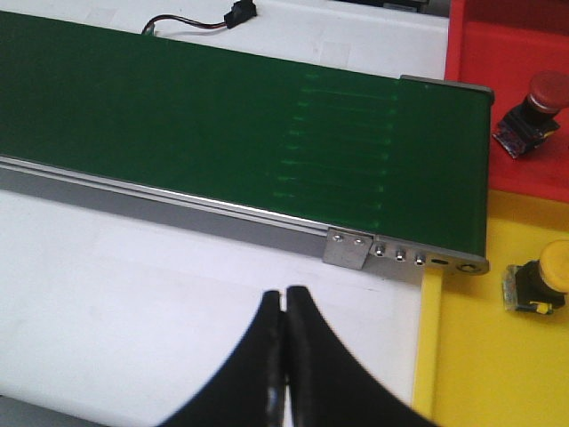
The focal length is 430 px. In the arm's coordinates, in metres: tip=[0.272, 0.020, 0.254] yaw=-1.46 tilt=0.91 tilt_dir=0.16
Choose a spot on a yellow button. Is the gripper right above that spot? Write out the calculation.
Yellow button: at (554, 261)
Spot straight below the gripper: (314, 415)
Gap right in the picture ≈ 0.165 m
Gap up in the picture ≈ 0.079 m
Picture right, in the arm's axes = (cos(yaw), sin(yaw)) = (cos(-1.46), sin(-1.46)) = (0.111, -0.994)
Picture up, in the arm's axes = (-sin(yaw), cos(yaw)) = (0.994, 0.111)
Move = gap right × picture right + gap up × picture up = 0.165 × (0.111, -0.994) + 0.079 × (0.994, 0.111) = (0.097, -0.155) m
Target = tip + move = (0.272, 0.020) + (0.097, -0.155) = (0.369, -0.135) m
Length of the move = √(0.097² + (-0.155)²) = 0.183 m
Lined up (within 0.02 m)? 0.183 ≥ 0.02, so no
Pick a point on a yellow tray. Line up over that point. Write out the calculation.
Yellow tray: at (492, 364)
Spot straight below the gripper: (314, 415)
Gap right in the picture ≈ 0.136 m
Gap up in the picture ≈ 0.030 m
Picture right, in the arm's axes = (cos(yaw), sin(yaw)) = (cos(-1.46), sin(-1.46)) = (0.111, -0.994)
Picture up, in the arm's axes = (-sin(yaw), cos(yaw)) = (0.994, 0.111)
Move = gap right × picture right + gap up × picture up = 0.136 × (0.111, -0.994) + 0.030 × (0.994, 0.111) = (0.045, -0.132) m
Target = tip + move = (0.272, 0.020) + (0.045, -0.132) = (0.317, -0.112) m
Length of the move = √(0.045² + (-0.132)²) = 0.139 m
Lined up before moving (within 0.02 m)? 0.139 ≥ 0.02, so no
